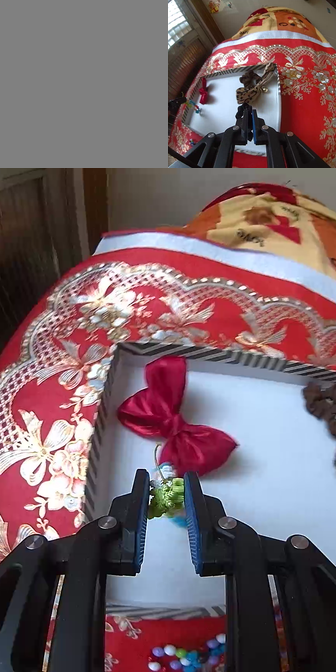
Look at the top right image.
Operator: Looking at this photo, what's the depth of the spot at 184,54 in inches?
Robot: 16.2
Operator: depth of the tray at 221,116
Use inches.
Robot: 8.0
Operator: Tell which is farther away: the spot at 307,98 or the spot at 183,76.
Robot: spot at 183,76
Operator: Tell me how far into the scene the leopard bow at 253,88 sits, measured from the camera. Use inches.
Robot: 7.9
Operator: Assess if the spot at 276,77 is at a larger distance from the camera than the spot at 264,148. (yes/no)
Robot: yes
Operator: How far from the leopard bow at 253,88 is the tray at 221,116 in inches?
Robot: 4.9
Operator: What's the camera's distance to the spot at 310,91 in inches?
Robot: 6.9
